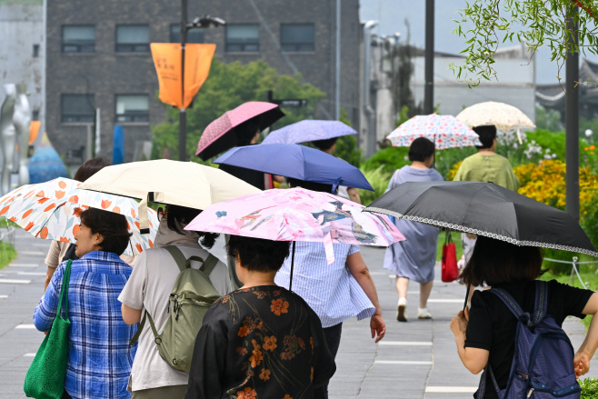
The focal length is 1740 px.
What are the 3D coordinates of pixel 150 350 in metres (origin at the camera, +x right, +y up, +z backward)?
(-0.60, -0.61, -6.99)

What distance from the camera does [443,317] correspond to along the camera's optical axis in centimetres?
1892

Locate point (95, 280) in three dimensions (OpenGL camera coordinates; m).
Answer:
(-0.91, -0.36, -7.79)

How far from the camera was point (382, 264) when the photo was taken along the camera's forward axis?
30.1 metres

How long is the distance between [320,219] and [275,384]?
0.74 metres

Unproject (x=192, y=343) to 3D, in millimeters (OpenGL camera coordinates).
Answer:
(-412, -554, -6699)

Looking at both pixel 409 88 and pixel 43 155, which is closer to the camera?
pixel 43 155

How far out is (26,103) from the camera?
55.7 metres

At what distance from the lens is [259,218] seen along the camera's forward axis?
6223 millimetres

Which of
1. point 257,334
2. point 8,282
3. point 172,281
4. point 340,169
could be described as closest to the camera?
point 257,334

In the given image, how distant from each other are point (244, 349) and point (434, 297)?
53.5 feet

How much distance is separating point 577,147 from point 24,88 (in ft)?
141

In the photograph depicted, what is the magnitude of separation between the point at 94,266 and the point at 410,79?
6618 centimetres

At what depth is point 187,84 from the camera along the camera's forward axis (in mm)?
32406

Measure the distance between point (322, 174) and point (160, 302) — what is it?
7.76 feet

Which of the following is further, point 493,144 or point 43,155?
point 43,155

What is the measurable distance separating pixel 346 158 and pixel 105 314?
133ft

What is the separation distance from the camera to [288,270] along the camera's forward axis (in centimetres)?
945

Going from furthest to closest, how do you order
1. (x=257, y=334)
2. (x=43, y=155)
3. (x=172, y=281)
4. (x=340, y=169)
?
(x=43, y=155) → (x=340, y=169) → (x=172, y=281) → (x=257, y=334)

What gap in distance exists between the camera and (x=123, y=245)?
815 centimetres

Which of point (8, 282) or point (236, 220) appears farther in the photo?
point (8, 282)

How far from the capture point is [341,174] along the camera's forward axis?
915cm

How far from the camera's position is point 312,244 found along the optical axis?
30.6 ft
